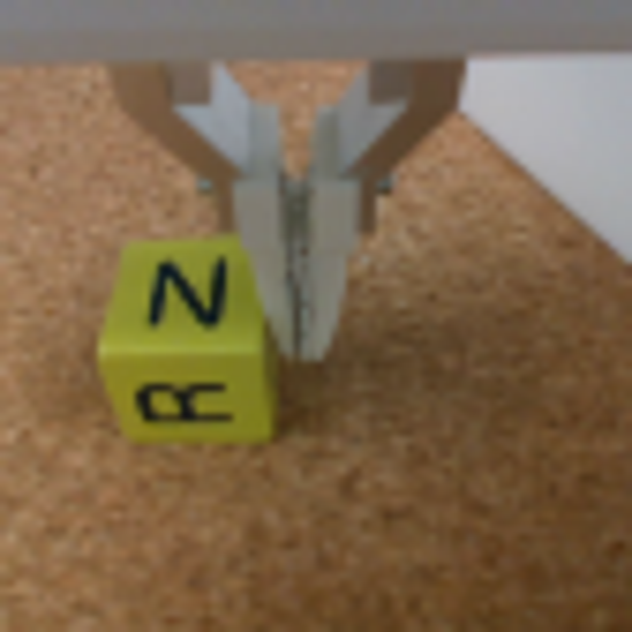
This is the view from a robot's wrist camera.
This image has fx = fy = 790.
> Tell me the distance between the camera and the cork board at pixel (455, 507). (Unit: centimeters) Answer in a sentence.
The camera is separated from the cork board at pixel (455, 507) by 17.4 cm.
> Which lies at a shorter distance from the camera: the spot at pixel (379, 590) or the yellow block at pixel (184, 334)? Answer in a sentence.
Comparing how far the spot at pixel (379, 590) and the yellow block at pixel (184, 334) are from the camera, the nearer is the spot at pixel (379, 590).
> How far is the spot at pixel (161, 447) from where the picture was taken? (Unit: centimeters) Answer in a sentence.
The camera sees the spot at pixel (161, 447) at a depth of 18.6 cm.
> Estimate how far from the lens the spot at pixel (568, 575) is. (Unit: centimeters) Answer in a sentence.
The spot at pixel (568, 575) has a depth from the camera of 16.4 cm.
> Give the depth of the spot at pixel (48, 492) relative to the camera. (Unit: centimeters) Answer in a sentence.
From where the picture was taken, the spot at pixel (48, 492) is about 17.8 cm away.
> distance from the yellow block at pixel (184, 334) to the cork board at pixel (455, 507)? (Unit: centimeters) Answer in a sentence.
The estimated distance from the cork board at pixel (455, 507) to the yellow block at pixel (184, 334) is 7.4 cm.
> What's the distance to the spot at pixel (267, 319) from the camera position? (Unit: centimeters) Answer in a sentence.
In this image, the depth of the spot at pixel (267, 319) is roughly 19.4 cm.
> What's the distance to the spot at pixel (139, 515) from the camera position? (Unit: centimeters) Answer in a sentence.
The camera is separated from the spot at pixel (139, 515) by 17.5 cm.
